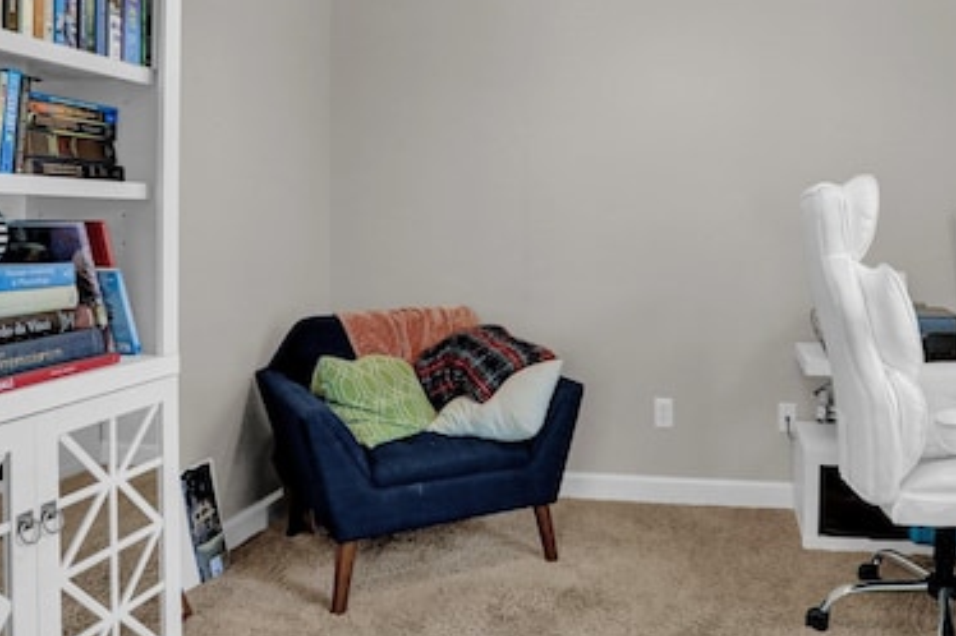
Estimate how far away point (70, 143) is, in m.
1.674
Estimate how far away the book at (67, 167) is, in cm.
167.7
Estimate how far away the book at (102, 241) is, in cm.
175.0
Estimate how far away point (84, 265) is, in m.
1.690
